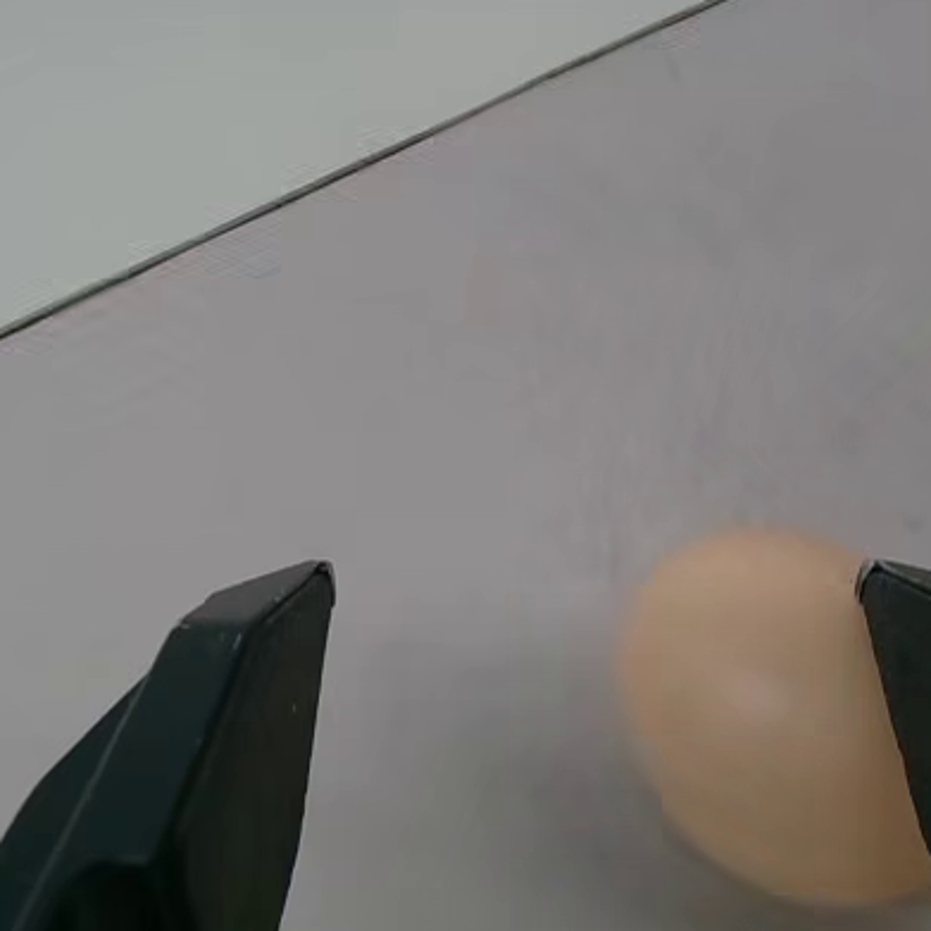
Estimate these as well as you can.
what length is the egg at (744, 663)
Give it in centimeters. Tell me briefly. The estimated length of the egg at (744, 663) is 4.4cm.
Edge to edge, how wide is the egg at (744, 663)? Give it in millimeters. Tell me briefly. The width across the egg at (744, 663) works out to 28mm.
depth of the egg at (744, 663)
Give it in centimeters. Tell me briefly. The depth of the egg at (744, 663) is 10.3cm.
